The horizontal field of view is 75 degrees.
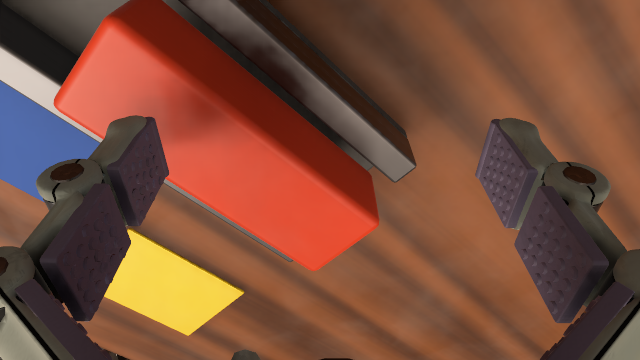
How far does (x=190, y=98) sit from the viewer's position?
145 millimetres

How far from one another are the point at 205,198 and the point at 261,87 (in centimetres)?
5.2

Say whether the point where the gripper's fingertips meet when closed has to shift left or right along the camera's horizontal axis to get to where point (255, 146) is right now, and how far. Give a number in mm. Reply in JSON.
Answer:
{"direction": "left", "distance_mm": 25}

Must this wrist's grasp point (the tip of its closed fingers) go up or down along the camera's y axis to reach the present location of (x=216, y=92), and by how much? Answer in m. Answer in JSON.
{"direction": "up", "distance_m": 0.019}

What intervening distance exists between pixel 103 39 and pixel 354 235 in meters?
0.12

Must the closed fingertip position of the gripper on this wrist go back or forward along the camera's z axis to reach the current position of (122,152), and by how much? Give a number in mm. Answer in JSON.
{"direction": "back", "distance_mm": 24}

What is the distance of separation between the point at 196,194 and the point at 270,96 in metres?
0.05

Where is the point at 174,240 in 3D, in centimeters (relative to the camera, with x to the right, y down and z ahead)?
(-10.4, 4.3, 29.6)

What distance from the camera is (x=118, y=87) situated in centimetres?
14.2

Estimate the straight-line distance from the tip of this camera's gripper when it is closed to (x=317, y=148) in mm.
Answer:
41

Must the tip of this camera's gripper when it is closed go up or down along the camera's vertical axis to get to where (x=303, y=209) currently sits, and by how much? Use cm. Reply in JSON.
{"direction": "down", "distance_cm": 2.4}

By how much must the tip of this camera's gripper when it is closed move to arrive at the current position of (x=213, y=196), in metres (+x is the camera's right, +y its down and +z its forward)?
(-0.045, 0.018, 0.031)

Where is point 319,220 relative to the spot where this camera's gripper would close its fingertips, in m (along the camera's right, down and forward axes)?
(-0.001, 0.029, 0.039)

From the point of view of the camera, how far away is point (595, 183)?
105 millimetres

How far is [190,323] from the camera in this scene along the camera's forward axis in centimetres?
35.0

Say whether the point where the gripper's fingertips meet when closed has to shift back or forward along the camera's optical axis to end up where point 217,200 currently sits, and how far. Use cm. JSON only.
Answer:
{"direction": "forward", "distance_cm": 3.2}

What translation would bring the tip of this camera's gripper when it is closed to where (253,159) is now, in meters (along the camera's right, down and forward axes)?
(-0.027, 0.004, 0.020)

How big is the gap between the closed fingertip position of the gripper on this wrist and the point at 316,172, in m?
0.03

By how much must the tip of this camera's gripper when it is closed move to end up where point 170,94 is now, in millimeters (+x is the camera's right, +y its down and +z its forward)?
(-53, -18, 4)

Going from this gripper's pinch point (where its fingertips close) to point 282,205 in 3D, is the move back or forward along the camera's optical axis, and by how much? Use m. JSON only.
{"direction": "forward", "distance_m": 0.034}
